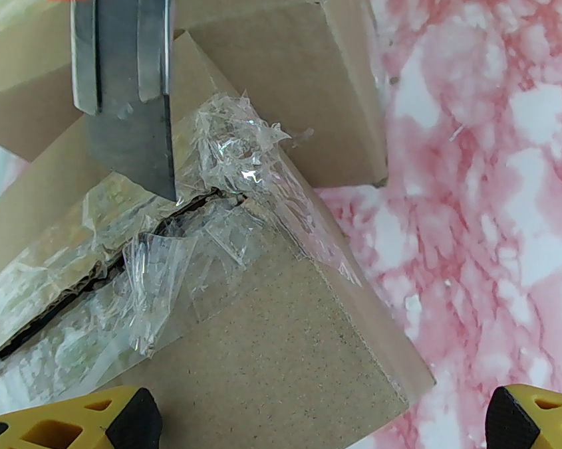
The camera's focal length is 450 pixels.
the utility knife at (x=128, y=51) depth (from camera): 6.8 centimetres
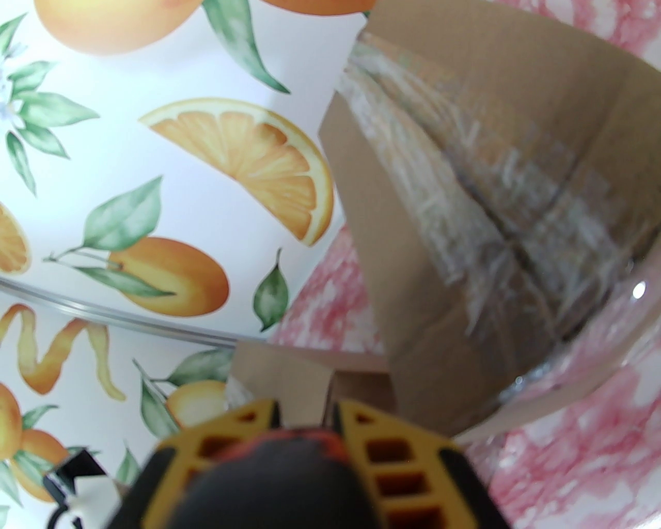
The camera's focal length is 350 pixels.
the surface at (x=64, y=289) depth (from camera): 68.6 centimetres
